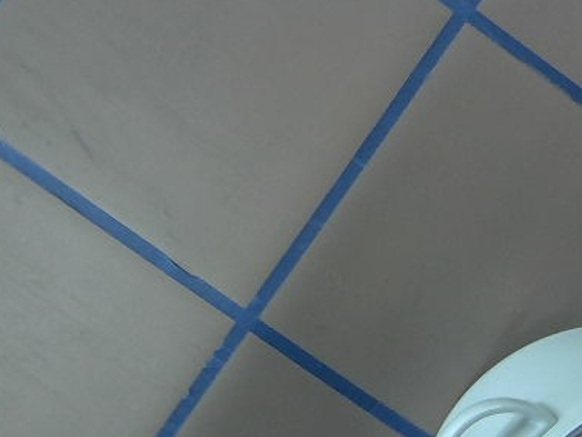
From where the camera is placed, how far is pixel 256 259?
0.447m

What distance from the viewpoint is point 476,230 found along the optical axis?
17.70 inches

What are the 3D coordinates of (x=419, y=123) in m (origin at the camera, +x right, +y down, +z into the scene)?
(0.081, -0.060, 0.446)

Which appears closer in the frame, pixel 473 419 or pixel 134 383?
pixel 473 419

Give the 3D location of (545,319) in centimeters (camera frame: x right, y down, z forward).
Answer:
(16.3, 6.4, 45.3)

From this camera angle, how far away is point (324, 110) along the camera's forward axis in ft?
1.456

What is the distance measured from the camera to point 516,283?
452 millimetres

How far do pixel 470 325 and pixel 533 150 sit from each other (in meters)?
0.119

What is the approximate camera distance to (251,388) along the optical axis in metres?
0.451

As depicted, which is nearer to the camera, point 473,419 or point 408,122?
point 473,419

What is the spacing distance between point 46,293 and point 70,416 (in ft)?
0.256

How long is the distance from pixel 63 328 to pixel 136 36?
7.33 inches

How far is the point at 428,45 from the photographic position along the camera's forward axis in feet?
1.455

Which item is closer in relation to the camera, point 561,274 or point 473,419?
point 473,419

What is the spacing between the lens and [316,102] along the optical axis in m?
0.443

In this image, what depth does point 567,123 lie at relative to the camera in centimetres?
44.8

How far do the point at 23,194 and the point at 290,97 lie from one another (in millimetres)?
174

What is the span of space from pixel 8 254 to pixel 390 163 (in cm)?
24.3

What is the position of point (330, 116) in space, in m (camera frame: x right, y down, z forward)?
(0.025, -0.064, 0.444)

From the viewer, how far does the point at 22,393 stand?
44.7 centimetres

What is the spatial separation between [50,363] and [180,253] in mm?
106
